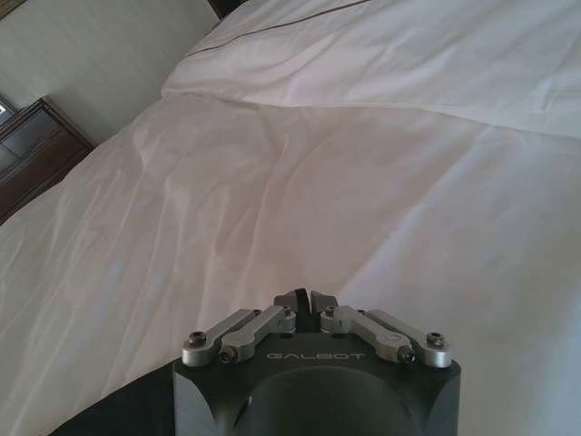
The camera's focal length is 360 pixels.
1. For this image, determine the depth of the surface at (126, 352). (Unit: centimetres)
About 38 cm.
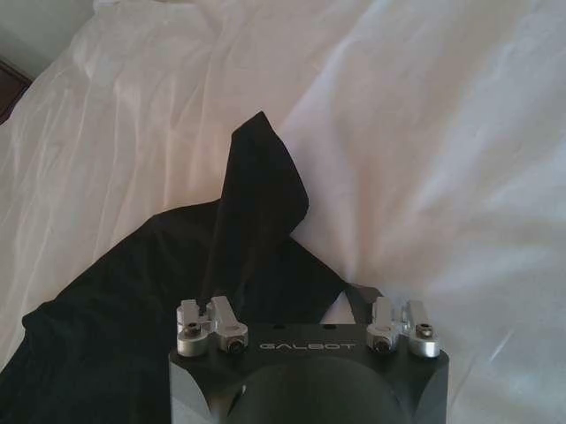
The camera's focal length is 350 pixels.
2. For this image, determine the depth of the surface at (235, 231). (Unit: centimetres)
About 27 cm.
